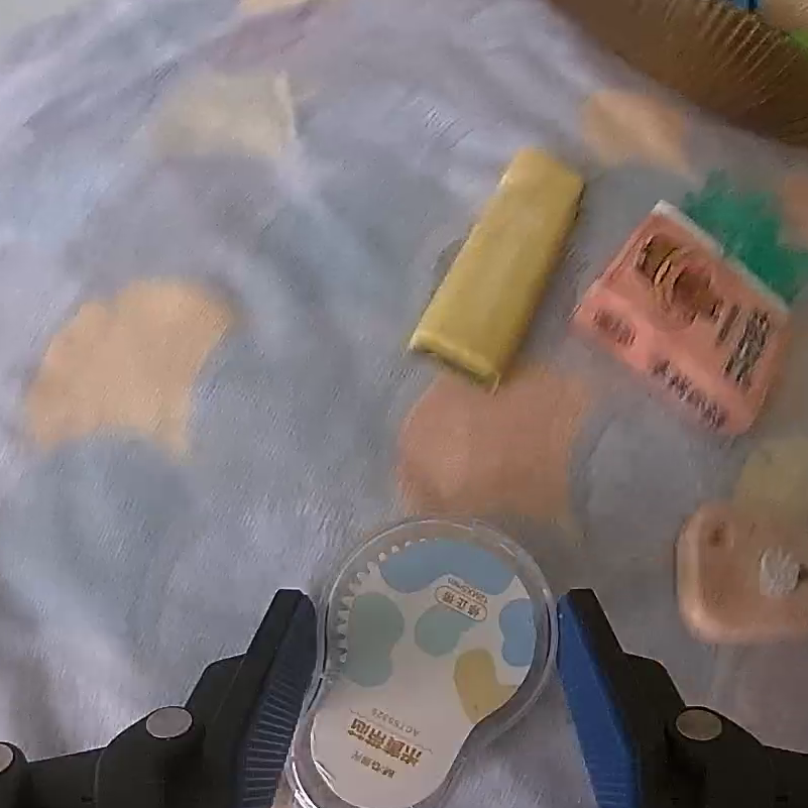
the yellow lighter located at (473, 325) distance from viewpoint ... 0.15 m.
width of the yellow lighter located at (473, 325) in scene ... 0.02 m.
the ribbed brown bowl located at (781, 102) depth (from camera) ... 0.16 m.
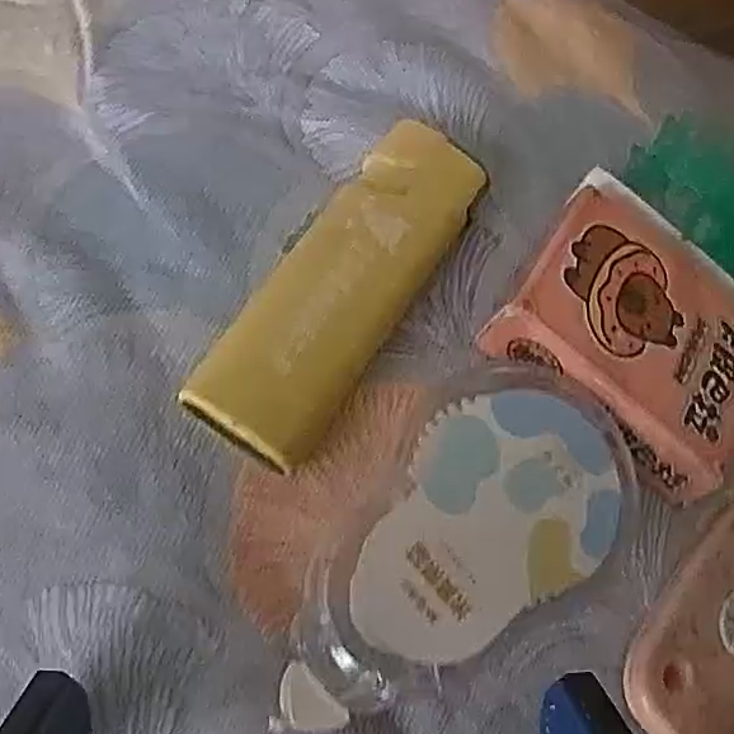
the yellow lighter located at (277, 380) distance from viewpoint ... 0.13 m.
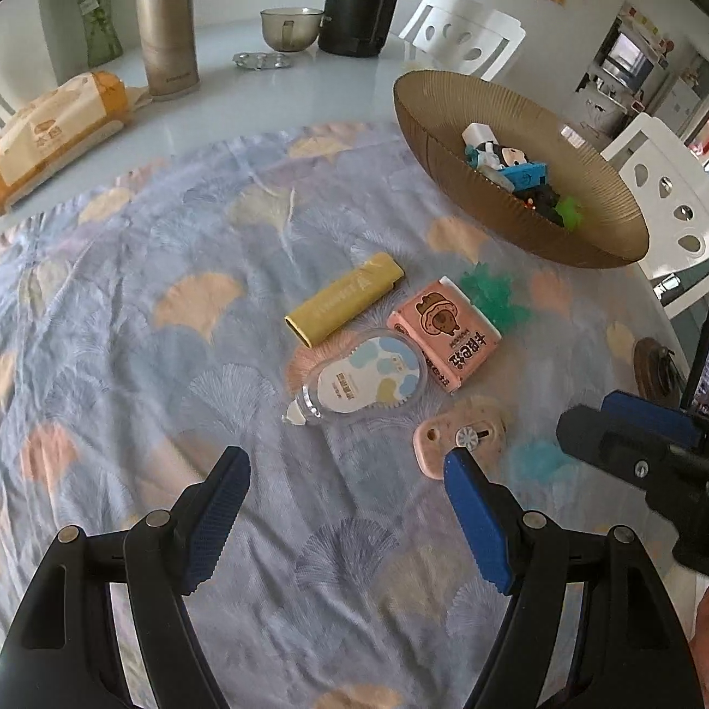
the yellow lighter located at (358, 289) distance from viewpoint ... 0.19 m.
